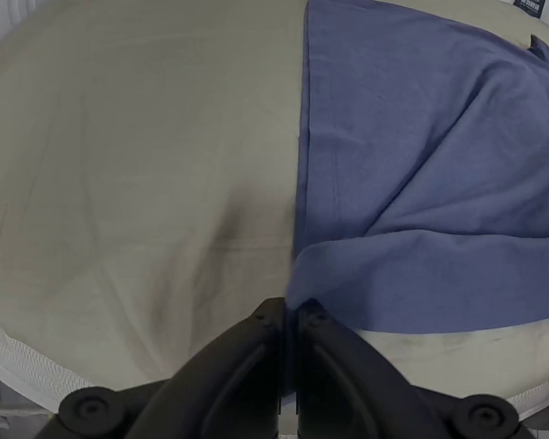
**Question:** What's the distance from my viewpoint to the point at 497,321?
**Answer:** The point at 497,321 sits about 12.7 cm away.

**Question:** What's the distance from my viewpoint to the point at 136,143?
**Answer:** The point at 136,143 sits about 18.6 cm away.

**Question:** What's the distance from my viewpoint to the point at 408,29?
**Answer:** The point at 408,29 sits about 27.1 cm away.

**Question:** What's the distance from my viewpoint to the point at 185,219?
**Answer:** The point at 185,219 sits about 16.0 cm away.

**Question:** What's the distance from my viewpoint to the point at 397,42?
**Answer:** The point at 397,42 sits about 25.1 cm away.

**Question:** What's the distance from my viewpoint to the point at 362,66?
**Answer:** The point at 362,66 sits about 22.6 cm away.

